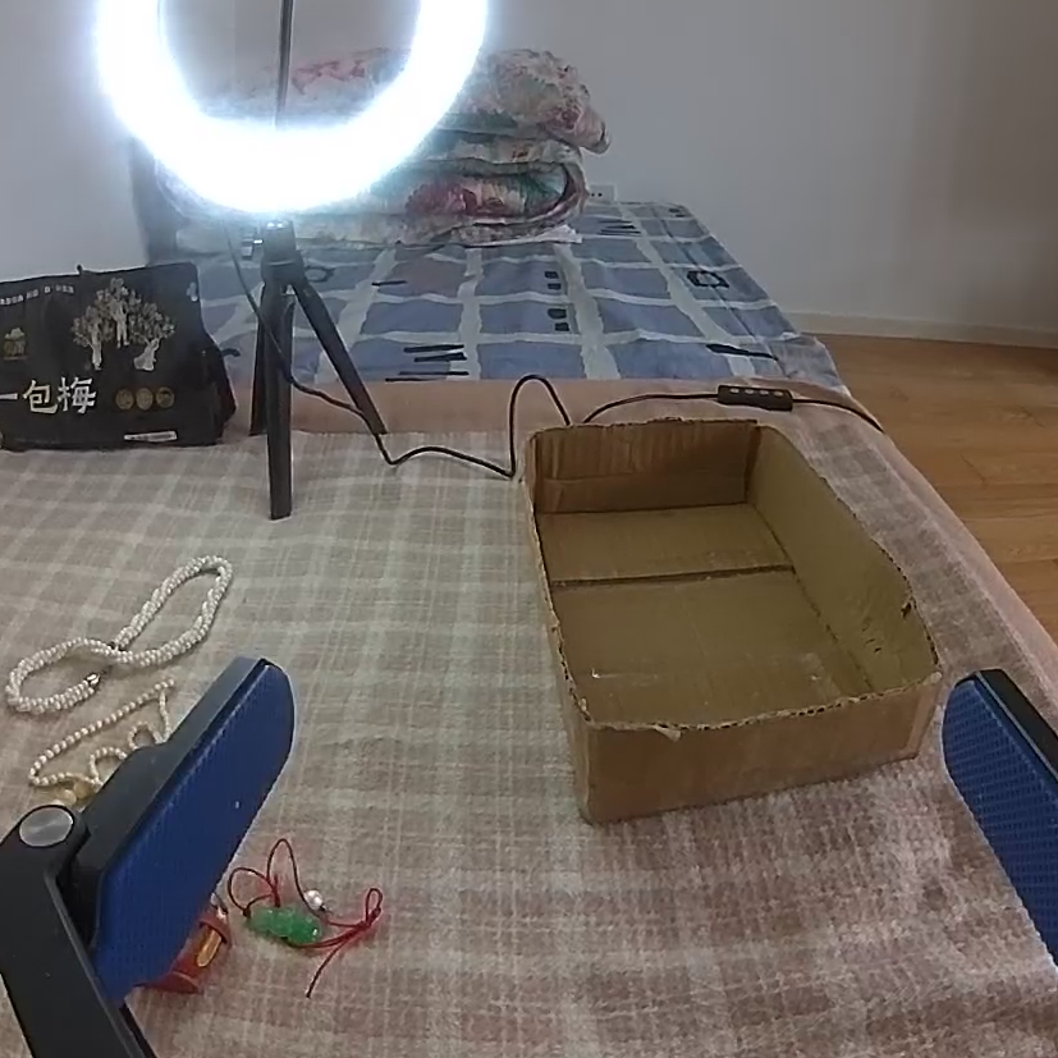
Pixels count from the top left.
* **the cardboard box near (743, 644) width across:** 188 millimeters
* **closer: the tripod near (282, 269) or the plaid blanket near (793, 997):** the plaid blanket
